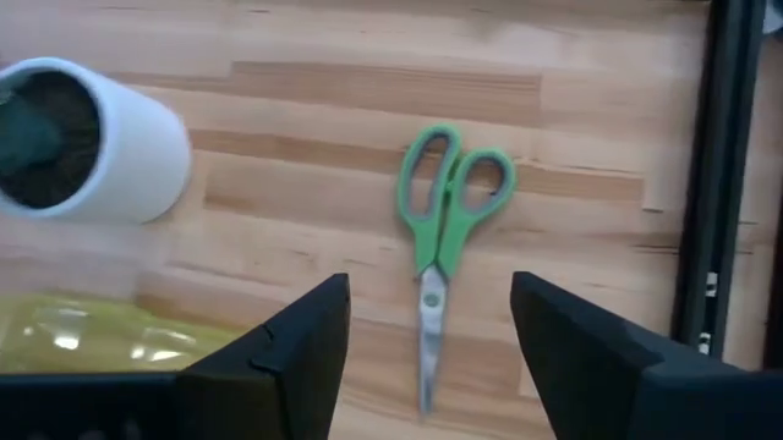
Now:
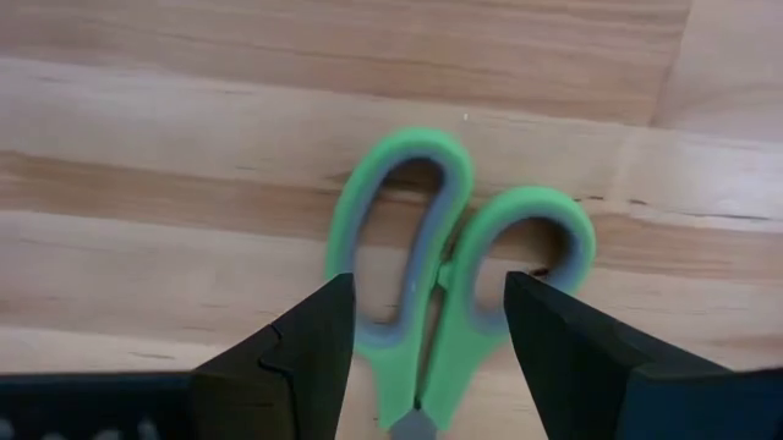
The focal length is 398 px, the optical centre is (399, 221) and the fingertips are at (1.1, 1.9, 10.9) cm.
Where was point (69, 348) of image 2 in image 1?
[269, 228]
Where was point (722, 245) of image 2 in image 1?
[578, 181]
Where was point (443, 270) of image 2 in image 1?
[448, 184]
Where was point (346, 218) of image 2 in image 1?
[407, 163]
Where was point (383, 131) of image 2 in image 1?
[426, 125]
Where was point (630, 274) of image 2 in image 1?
[536, 195]
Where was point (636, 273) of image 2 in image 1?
[539, 194]
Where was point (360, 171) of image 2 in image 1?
[415, 142]
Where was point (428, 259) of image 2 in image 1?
[442, 182]
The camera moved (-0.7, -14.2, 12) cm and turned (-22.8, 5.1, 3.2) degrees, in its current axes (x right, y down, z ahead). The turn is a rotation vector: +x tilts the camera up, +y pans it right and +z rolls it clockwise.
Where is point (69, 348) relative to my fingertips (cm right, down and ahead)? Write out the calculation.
Same point in image 1: (269, 228)
Lens distortion: small
With the camera's turn undone = (269, 228) rotated by (22.8, -5.1, -3.2) degrees = (213, 69)
Parallax in y = 69 − 348 = -279 px
Pixels from centre = 69 − 221 = -152 px
Depth = (focal length × move down − pixels from centre × move ahead) ÷ parallax = (398 × (-14.2) − (-152) × 12) ÷ (-279) = (-5651.6 − (-1824)) ÷ (-279) = -3827.6 ÷ (-279) = 13.7 cm
Right of the camera ≈ -11.5 cm
Down from the camera ≈ 4.5 cm
From the fingertips = (right, down, depth) − fingertips = (-11.5, 4.5, 13.7) − (1.1, 1.9, 10.9) = (-12.6, 2.6, 2.8) cm
Is that point where the fingertips would close? no
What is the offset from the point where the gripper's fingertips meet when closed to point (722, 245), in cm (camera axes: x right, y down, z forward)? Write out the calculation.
Same point in image 1: (578, 181)
Lens distortion: small
With the camera's turn undone = (578, 181) rotated by (22.8, -5.1, -3.2) degrees = (550, -1)
Parallax in y = -1 − 245 = -246 px
Pixels from centre = -1 − 221 = -222 px
Depth = (focal length × move down − pixels from centre × move ahead) ÷ parallax = (398 × (-14.2) − (-222) × 12) ÷ (-246) = (-5651.6 − (-2664)) ÷ (-246) = -2987.6 ÷ (-246) = 12.1 cm
Right of the camera = (x − centre x) × depth ÷ focal length = (722 − 399) × 12.1 ÷ 398 = 9.8 cm
Down from the camera = (y − centre y) × depth ÷ focal length = (245 − 221) × 12.1 ÷ 398 = 0.7 cm
From the fingertips = (right, down, depth) − fingertips = (9.8, 0.7, 12.1) − (1.1, 1.9, 10.9) = (8.7, -1.2, 1.2) cm
Is that point where the fingertips would close? no
